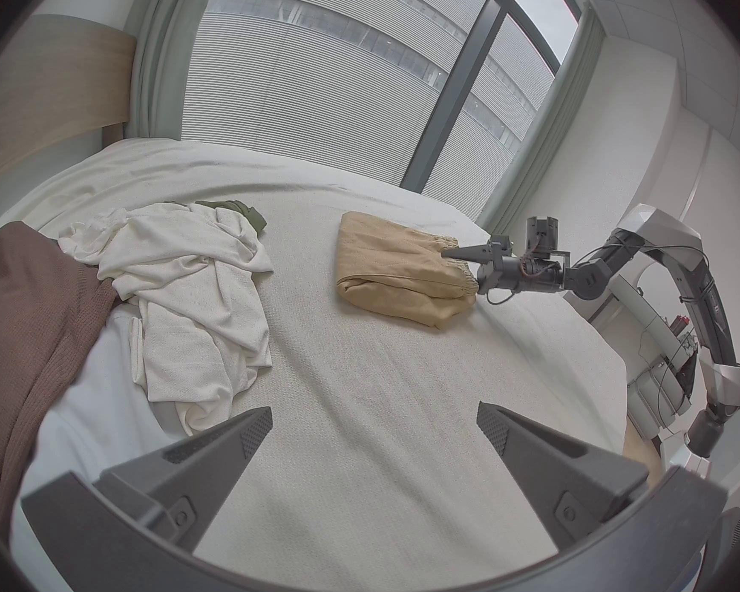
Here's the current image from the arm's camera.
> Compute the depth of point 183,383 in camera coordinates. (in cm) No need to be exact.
Around 10 cm.
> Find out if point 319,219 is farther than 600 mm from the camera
No.
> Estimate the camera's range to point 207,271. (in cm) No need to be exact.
Around 16 cm.
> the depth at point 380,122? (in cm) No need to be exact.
Around 106 cm.
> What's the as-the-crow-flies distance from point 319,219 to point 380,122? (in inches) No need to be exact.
Around 42 in.
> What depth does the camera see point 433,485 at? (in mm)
Around 138 mm.
